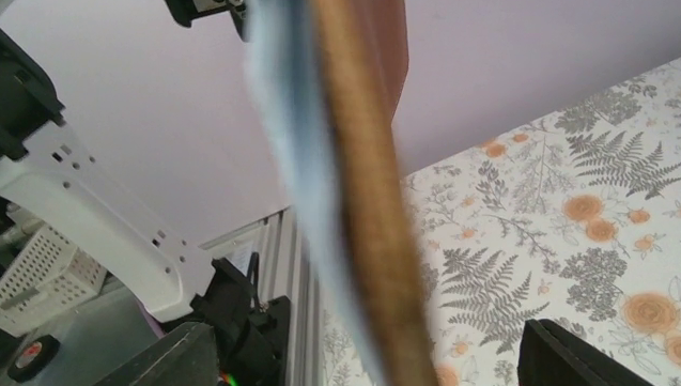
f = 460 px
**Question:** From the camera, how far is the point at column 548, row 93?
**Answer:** About 0.680 m.

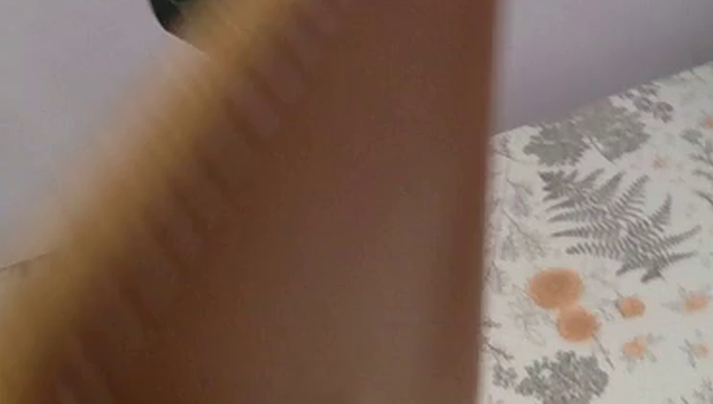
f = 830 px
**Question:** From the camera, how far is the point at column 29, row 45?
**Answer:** About 0.678 m.

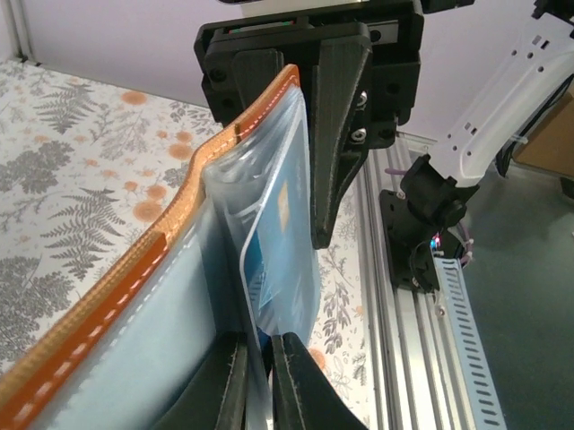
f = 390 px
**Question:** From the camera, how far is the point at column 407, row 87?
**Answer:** About 0.187 m.

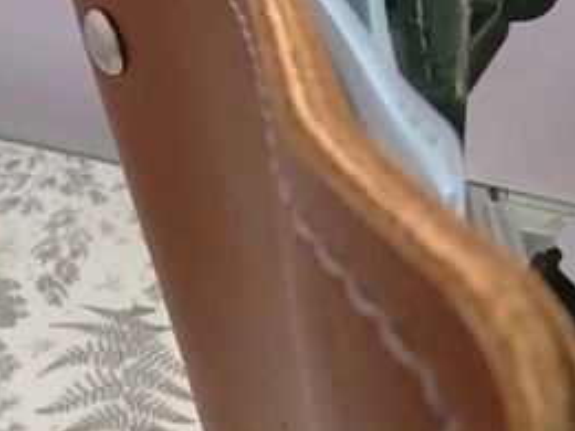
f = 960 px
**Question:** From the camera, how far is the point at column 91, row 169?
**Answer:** About 0.758 m.

